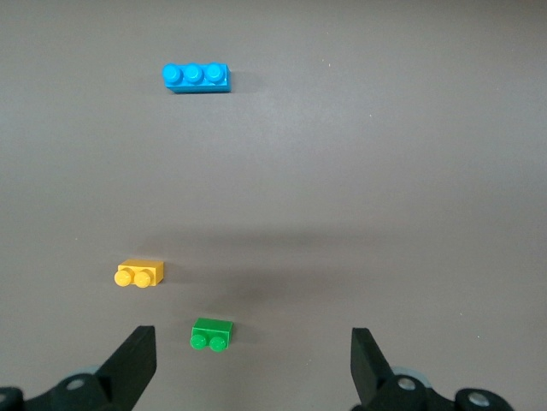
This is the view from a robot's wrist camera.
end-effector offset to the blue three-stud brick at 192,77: Left by 113mm, up by 227mm and forward by 342mm.
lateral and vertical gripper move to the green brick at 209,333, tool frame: Left by 100mm and down by 176mm.
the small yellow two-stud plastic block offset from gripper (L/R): Left by 203mm.
